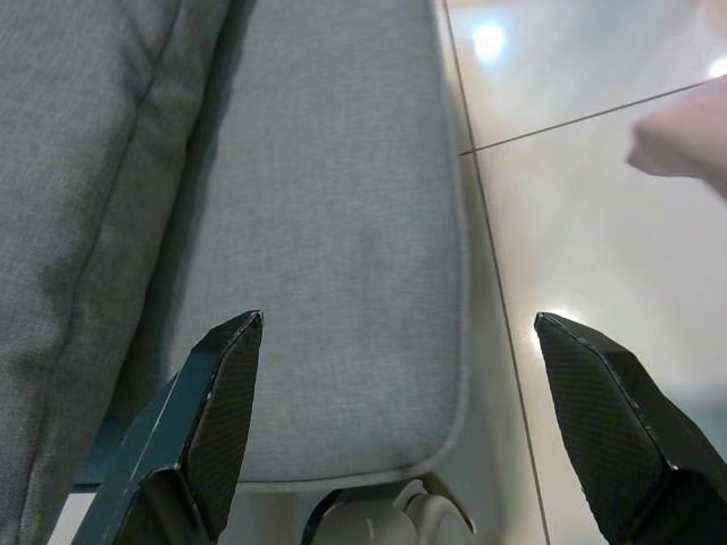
### How far do you reckon point 163,64 is from point 273,73?
A. 3.7cm B. 7.5cm C. 1.8cm D. 0.9cm
B

### For this image, is point 163,64 less than 39cm away from the camera?
A. No B. Yes
B

### Length of the straight line joining point 635,168 and point 309,193?
A. 49.6cm B. 27.3cm
A

### Is point 621,405 nearer to the point the photo was taken from than point 335,313?
A. No B. Yes
B

### What's the range from the camera to point 74,370?
A. 21.9cm B. 13.6cm
A

### What's the range from the camera to point 635,168?
A. 104.4cm B. 58.7cm
B

### What's the depth to point 273,73?
A. 20.8cm B. 84.7cm C. 53.1cm D. 33.2cm
D

### Is point 309,193 more than 57cm from where the picture was taken?
A. Yes B. No
B

